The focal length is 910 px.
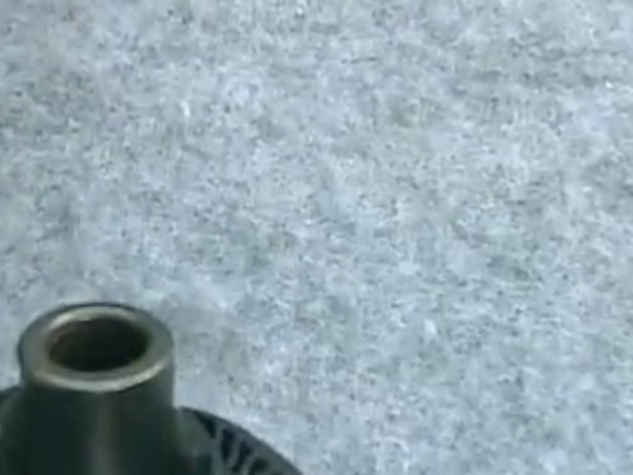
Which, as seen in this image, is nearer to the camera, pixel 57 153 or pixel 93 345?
pixel 93 345

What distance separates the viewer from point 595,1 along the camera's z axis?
0.661 feet

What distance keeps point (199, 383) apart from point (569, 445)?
66mm

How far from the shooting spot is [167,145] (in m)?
0.17

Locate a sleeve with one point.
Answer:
[97,365]

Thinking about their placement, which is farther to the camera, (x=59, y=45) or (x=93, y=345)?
(x=59, y=45)

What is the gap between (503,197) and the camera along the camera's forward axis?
18.3cm

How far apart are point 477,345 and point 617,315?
0.03m

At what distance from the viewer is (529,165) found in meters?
0.19

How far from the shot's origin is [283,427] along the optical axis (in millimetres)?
161

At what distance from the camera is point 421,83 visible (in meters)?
0.19

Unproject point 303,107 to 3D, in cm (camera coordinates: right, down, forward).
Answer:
(-0.3, -2.6, 18.3)

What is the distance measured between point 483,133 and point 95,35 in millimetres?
80

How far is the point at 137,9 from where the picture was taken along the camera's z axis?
0.18 m

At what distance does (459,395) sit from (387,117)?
56 mm

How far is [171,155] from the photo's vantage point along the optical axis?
17.5cm

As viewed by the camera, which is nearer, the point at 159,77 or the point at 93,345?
the point at 93,345

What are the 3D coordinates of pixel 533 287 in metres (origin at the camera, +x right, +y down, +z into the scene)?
(0.040, 0.009, 0.178)
